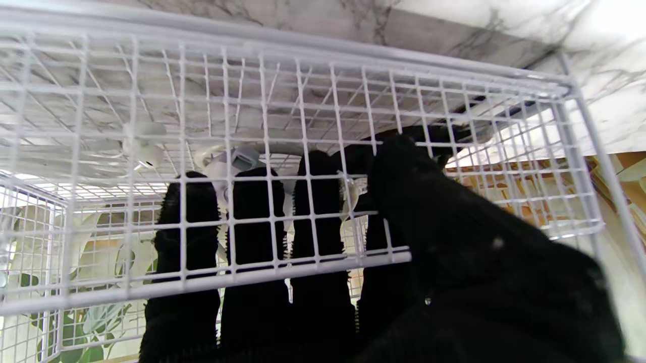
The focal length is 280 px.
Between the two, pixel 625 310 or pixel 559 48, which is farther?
pixel 625 310

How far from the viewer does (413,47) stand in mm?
146

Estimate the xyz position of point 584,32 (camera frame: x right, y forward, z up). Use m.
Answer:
(0.150, 0.150, 0.085)

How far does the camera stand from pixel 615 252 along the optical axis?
63.5 centimetres

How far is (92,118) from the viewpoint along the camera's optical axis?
17.1 cm

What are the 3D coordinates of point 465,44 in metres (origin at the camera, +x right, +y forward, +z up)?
(0.081, 0.149, 0.076)

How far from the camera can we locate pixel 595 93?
0.229 m

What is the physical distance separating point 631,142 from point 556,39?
17.04 inches

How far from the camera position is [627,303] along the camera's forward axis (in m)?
0.584

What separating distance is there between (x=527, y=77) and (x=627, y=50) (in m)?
0.095

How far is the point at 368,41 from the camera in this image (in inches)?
5.41

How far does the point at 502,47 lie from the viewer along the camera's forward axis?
155mm

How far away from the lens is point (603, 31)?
0.494ft

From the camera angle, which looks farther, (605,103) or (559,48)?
(605,103)

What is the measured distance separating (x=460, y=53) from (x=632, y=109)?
27.3 centimetres

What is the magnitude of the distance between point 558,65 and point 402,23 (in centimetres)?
13.2

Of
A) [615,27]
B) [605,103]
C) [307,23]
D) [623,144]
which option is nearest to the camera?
[307,23]

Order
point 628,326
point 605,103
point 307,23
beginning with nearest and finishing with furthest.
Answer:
point 307,23 < point 605,103 < point 628,326

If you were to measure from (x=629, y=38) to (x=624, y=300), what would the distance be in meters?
0.732

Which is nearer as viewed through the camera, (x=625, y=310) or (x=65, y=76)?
(x=65, y=76)

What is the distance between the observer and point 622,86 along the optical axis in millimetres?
223

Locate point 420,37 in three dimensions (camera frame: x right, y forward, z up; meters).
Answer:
(0.053, 0.139, 0.075)

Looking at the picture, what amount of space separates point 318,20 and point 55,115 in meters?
0.160
